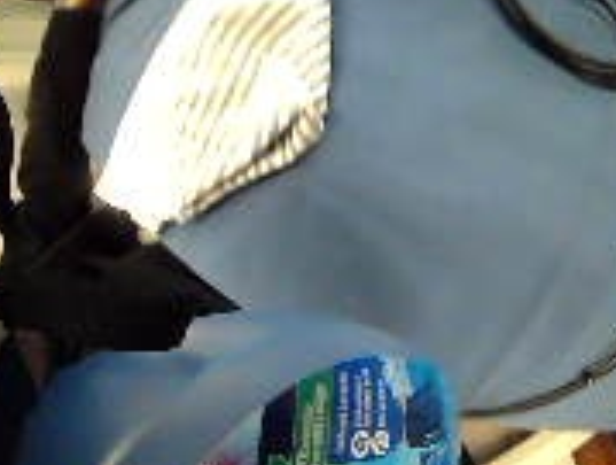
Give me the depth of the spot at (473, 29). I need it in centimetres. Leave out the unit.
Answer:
12.5
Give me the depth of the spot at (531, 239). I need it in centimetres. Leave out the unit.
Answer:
13.4
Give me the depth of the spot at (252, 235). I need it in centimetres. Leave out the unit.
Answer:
21.8
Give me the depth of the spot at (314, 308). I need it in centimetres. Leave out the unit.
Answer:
21.2
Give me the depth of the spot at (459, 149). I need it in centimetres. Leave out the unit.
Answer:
14.4
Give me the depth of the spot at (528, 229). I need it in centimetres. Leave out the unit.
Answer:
13.4
